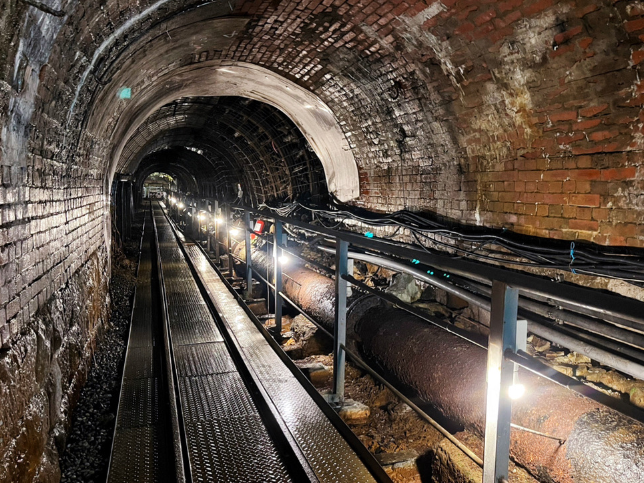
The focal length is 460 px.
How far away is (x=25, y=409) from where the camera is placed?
95.3 inches

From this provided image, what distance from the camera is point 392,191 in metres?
7.29

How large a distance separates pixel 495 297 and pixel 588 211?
3039mm

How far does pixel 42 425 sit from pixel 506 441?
2.52m

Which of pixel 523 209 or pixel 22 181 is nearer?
pixel 22 181

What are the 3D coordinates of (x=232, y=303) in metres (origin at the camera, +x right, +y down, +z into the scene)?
(-1.18, 0.83, 6.17)

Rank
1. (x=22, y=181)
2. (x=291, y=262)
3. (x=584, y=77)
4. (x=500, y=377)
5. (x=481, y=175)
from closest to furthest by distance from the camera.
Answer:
(x=500, y=377) < (x=22, y=181) < (x=584, y=77) < (x=481, y=175) < (x=291, y=262)

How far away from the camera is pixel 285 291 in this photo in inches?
271

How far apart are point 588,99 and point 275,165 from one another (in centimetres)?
841

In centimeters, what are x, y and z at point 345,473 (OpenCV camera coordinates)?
(13, 126, 252)

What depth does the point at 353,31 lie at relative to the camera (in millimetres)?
5152

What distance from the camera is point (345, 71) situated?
617 centimetres

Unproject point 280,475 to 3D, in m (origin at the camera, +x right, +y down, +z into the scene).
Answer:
(-0.23, 1.29, 2.56)

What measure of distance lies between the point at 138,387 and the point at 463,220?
4099 millimetres

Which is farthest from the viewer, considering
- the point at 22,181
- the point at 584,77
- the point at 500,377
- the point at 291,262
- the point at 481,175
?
the point at 291,262

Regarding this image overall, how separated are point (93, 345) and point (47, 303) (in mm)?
1833

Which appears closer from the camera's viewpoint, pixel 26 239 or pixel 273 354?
pixel 26 239

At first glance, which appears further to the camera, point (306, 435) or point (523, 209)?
point (523, 209)

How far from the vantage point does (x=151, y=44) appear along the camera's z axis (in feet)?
13.4

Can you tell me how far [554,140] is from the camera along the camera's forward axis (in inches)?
176

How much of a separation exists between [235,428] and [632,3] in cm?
395

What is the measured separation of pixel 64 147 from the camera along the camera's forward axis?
140 inches

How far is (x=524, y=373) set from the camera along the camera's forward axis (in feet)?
10.1
